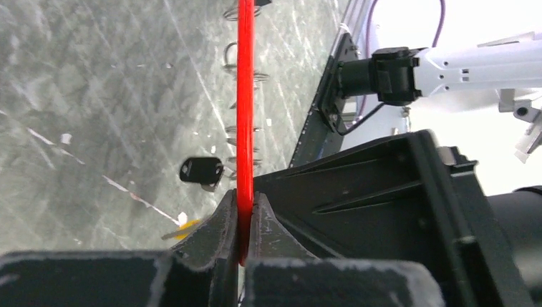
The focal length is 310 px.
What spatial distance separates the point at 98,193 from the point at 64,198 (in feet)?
0.079

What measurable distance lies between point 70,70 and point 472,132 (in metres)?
1.414

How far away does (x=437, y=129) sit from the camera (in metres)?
1.300

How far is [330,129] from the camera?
0.554 meters

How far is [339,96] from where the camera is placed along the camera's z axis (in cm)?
56.1

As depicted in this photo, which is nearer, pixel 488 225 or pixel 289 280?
pixel 289 280

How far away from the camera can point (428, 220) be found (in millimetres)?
127

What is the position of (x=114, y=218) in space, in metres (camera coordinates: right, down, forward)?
(-0.125, 0.052, 0.241)

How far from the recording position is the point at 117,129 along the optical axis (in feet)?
0.801

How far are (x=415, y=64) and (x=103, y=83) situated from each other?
0.420 meters

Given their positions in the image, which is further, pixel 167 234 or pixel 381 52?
pixel 381 52

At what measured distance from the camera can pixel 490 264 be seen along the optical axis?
0.384ft

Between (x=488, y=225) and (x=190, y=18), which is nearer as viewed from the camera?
(x=488, y=225)

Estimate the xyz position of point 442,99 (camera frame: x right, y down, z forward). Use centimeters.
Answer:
(63.6, -20.2, 116.7)

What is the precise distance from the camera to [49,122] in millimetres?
205

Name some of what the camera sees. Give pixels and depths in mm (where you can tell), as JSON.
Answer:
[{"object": "grey table", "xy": [66, 95], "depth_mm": 214}, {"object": "keyring", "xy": [245, 95]}]

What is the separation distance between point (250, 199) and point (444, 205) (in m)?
0.078

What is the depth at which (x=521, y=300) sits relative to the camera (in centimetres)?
11.2
